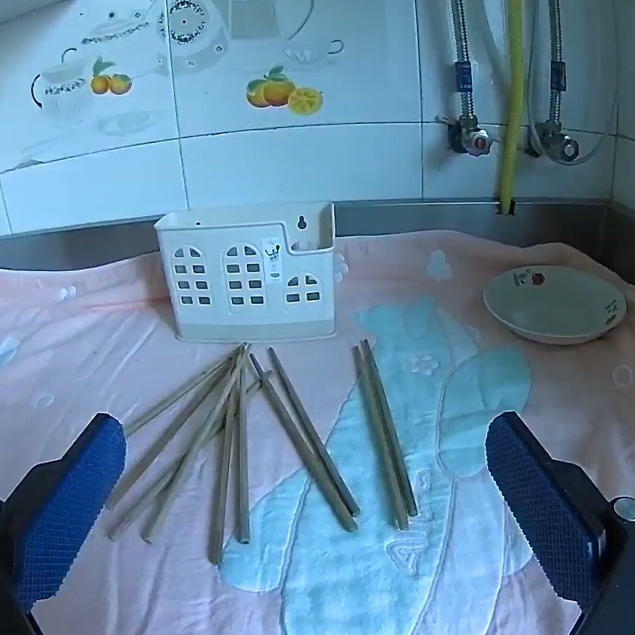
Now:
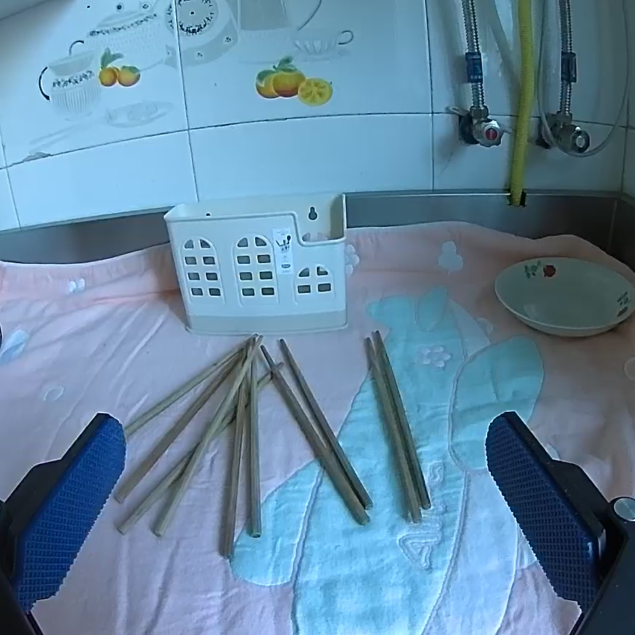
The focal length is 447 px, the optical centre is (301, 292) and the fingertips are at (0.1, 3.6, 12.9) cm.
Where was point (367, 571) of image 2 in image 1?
[354, 577]
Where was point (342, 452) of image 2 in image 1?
[330, 460]
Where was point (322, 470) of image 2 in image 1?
[310, 477]
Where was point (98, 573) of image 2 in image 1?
[88, 579]
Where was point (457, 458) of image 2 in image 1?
[444, 466]
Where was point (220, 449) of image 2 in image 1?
[208, 457]
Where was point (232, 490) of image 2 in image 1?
[220, 497]
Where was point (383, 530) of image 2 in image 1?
[370, 537]
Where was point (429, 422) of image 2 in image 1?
[416, 430]
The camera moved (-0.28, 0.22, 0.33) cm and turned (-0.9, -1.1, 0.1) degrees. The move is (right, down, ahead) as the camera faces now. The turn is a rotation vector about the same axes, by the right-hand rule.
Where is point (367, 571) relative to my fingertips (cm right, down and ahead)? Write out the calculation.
In image 1: (354, 577)
Lens distortion: too large to triangulate
Depth by eye ≈ 23.9 cm
Right of the camera ≈ 4.1 cm
Down from the camera ≈ 17.5 cm
From the fingertips = (right, down, depth) − fingertips = (4.1, 17.5, 23.9) − (0.1, 3.6, 12.9) = (4.0, 13.9, 11.0) cm
If I closed now, would that point be between the fingertips? no
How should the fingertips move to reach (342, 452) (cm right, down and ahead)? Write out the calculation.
In image 1: (330, 460)
Lens distortion: small
Corrected for the turn = (330, 460) rotated by (0.9, 1.1, -0.1) degrees = (339, 452)
Disparity in x = 339 − 342 = -3 px, too small to triangulate
Depth by eye ≈ 33.1 cm
Right of the camera ≈ 3.1 cm
Down from the camera ≈ 12.4 cm
From the fingertips = (right, down, depth) − fingertips = (3.1, 12.4, 33.1) − (0.1, 3.6, 12.9) = (3.0, 8.8, 20.2) cm
If I closed now, would that point be between the fingertips? no
